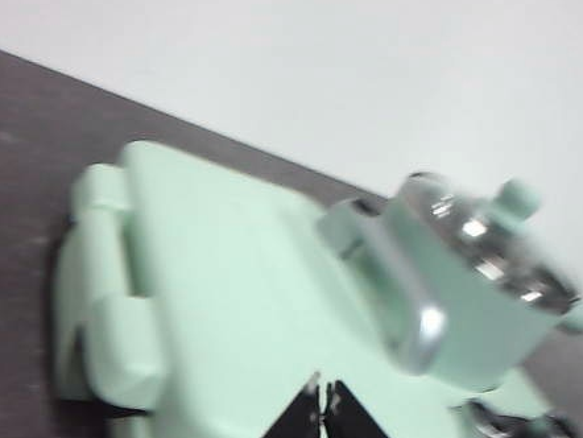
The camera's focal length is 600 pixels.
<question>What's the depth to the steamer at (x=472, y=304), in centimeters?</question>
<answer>It's roughly 39.0cm from the lens.</answer>
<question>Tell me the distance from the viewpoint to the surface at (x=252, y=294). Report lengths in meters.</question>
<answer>0.320m from the camera.</answer>
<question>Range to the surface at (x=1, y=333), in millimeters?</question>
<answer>Somewhere near 333mm.</answer>
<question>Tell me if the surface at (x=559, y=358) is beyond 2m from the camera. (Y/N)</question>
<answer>N.</answer>
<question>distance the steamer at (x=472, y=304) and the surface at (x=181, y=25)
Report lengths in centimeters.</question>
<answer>Around 48.2cm.</answer>
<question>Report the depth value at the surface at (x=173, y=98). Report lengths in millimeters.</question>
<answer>I'd say 749mm.</answer>
